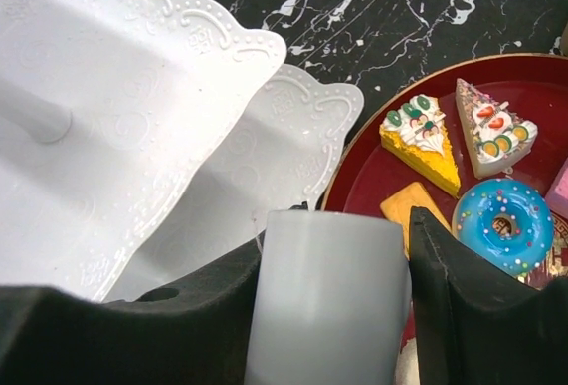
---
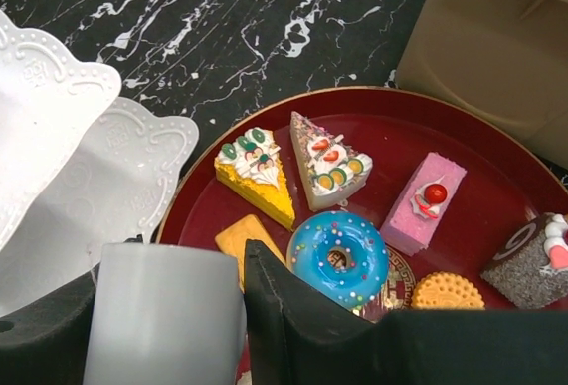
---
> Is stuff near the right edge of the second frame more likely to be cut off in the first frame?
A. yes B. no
A. yes
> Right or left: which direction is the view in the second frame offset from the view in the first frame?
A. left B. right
B. right
